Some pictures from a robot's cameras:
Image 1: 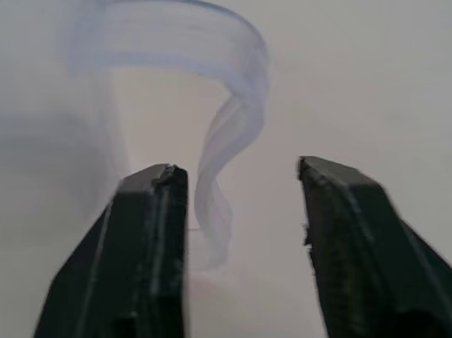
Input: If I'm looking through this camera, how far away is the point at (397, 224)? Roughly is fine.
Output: Judging by eye, the point at (397, 224) is 66 mm from the camera.
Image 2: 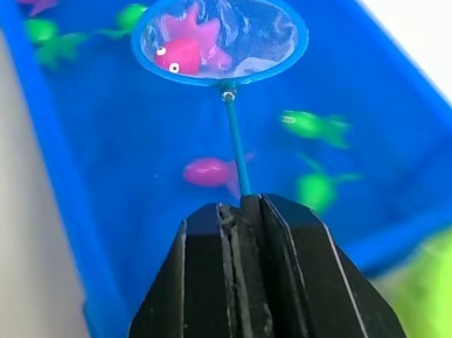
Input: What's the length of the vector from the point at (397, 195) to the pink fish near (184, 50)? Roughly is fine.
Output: The point at (397, 195) and the pink fish near (184, 50) sit about 136 mm from each other.
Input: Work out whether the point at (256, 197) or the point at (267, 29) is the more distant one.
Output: Ranking the point at (256, 197) and the point at (267, 29) by depth, the farther comes out as the point at (267, 29).
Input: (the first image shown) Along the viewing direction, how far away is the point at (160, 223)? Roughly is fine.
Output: Along the camera's viewing axis, the point at (160, 223) is 67 mm out.
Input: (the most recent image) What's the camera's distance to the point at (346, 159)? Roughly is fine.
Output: Relative to the camera, the point at (346, 159) sits at a depth of 256 mm.
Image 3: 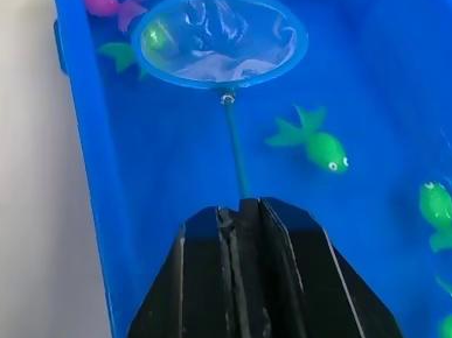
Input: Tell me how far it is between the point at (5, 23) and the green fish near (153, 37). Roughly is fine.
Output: The point at (5, 23) and the green fish near (153, 37) are 98 mm apart.
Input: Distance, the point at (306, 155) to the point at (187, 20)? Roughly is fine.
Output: The point at (306, 155) and the point at (187, 20) sit about 81 mm from each other.
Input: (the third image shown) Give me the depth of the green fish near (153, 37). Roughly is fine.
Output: Relative to the camera, the green fish near (153, 37) sits at a depth of 194 mm.
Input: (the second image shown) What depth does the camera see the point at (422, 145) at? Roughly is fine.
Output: In camera coordinates, the point at (422, 145) has a depth of 231 mm.
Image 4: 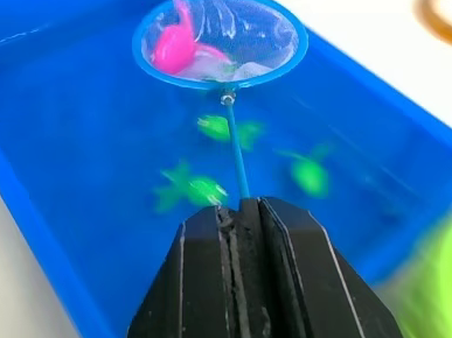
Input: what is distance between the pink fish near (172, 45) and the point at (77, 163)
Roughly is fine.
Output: Measured in 3D, the distance from the pink fish near (172, 45) to the point at (77, 163) is 87 mm.
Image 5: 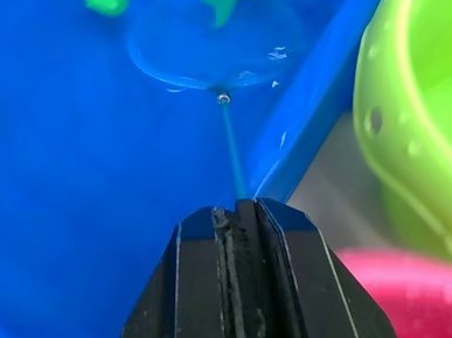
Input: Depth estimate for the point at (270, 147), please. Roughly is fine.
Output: The estimated depth of the point at (270, 147) from the camera is 120 mm.
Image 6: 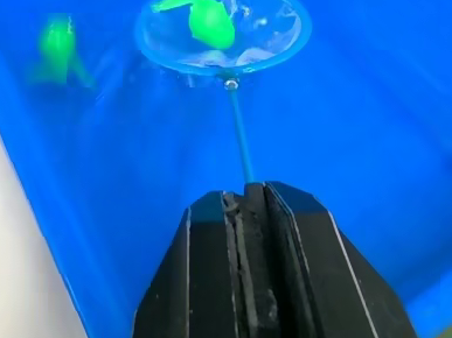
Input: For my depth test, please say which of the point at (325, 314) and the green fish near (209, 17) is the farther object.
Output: Of the point at (325, 314) and the green fish near (209, 17), the one farther from the camera is the green fish near (209, 17).
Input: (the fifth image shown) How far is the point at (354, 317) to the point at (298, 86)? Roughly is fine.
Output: Taking depth into account, the point at (354, 317) and the point at (298, 86) are 79 mm apart.
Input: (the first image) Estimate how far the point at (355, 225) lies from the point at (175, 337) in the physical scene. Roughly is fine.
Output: Straight-line distance, the point at (175, 337) to the point at (355, 225): 30 mm.
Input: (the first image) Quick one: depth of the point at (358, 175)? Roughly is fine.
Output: The point at (358, 175) appears at a camera distance of 80 mm.
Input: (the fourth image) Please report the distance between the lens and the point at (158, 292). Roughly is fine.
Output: The distance between the lens and the point at (158, 292) is 65 mm.
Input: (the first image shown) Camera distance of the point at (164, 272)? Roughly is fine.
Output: The range from the camera to the point at (164, 272) is 61 mm.
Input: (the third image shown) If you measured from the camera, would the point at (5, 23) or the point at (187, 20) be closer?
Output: Of the point at (5, 23) and the point at (187, 20), the lower depth value goes to the point at (187, 20).
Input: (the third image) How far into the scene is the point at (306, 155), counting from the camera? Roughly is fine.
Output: Looking through the camera, the point at (306, 155) is about 215 mm away.
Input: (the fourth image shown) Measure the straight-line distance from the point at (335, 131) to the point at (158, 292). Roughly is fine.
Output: As the crow flies, the point at (335, 131) to the point at (158, 292) is 216 mm.
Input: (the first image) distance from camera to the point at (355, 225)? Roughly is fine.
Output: Measured from the camera, the point at (355, 225) is 66 mm away.
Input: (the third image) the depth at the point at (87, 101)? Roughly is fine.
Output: Looking through the camera, the point at (87, 101) is about 165 mm away.
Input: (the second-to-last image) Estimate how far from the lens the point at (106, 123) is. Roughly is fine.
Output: The point at (106, 123) has a depth from the camera of 210 mm.
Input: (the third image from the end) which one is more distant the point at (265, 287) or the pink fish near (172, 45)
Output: Of the point at (265, 287) and the pink fish near (172, 45), the one with the larger depth is the pink fish near (172, 45).
